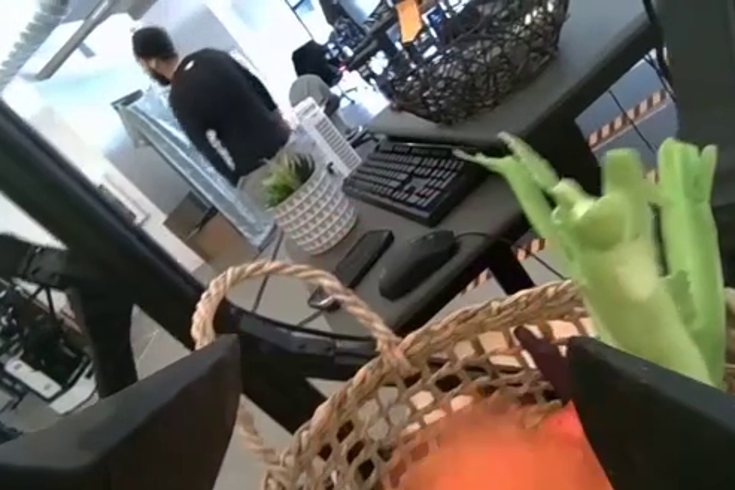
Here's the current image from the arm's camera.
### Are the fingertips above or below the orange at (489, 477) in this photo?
In the photo, the fingertips are above the orange at (489, 477).

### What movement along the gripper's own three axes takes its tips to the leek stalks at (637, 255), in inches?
Right by 3 inches / up by 0 inches / forward by 1 inch.

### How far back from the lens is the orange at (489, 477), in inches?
13 inches.

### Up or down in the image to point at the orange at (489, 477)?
Down.

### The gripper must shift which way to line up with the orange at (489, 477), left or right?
Right.

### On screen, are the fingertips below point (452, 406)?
No.

